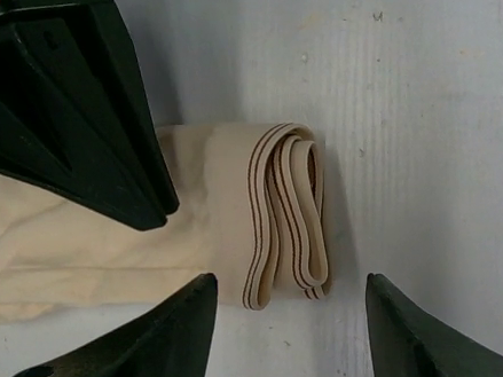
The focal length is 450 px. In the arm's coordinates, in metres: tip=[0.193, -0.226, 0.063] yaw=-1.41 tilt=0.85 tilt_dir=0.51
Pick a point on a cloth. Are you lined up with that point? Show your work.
Cloth: pixel (26, 252)
Where the gripper would land if lowered vertically: (333, 260)
Gap right in the picture ≈ -0.167 m
Gap up in the picture ≈ -0.005 m
Picture right, in the arm's axes = (cos(yaw), sin(yaw)) = (cos(-1.41), sin(-1.41)) = (0.160, -0.987)
Picture up, in the arm's axes = (-sin(yaw), cos(yaw)) = (0.987, 0.160)
Move = gap right × picture right + gap up × picture up = -0.167 × (0.160, -0.987) + (-0.005) × (0.987, 0.160) = (-0.032, 0.164) m
Target = tip + move = (0.193, -0.226) + (-0.032, 0.164) = (0.161, -0.062) m
Length of the move = √((-0.032)² + 0.164²) = 0.167 m
Lined up (within 0.02 m)? 0.167 ≥ 0.02, so no
